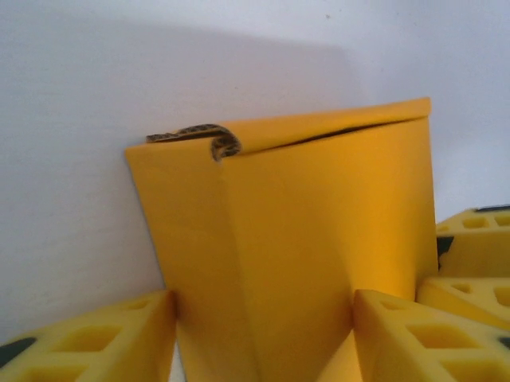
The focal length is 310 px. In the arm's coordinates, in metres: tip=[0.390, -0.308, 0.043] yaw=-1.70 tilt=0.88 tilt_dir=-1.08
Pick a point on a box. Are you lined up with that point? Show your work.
Box: pixel (304, 239)
Spot straight below the gripper: (259, 306)
Offset right in the image ≈ -0.001 m
Offset up in the image ≈ 0.022 m
Image right, in the arm's axes = (cos(yaw), sin(yaw)) = (cos(-1.70), sin(-1.70)) = (-0.129, -0.992)
Image up, in the arm's axes = (-sin(yaw), cos(yaw)) = (0.992, -0.129)
Move = offset right × image right + offset up × image up = -0.001 × (-0.129, -0.992) + 0.022 × (0.992, -0.129) = (0.022, -0.002) m
Target = tip + move = (0.390, -0.308) + (0.022, -0.002) = (0.412, -0.310) m
Distance to move = √(0.022² + (-0.002)²) = 0.022 m
Lined up (within 0.02 m)? 0.022 ≥ 0.02, so no
